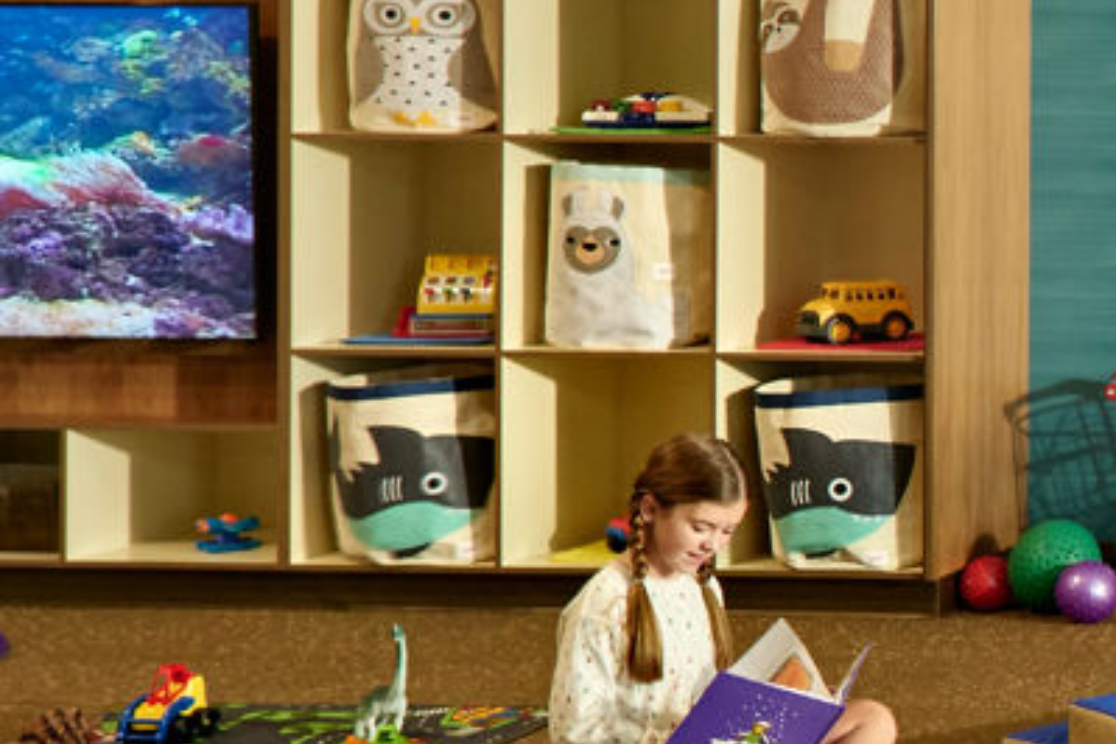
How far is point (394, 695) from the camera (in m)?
5.746
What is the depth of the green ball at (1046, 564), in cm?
792.6
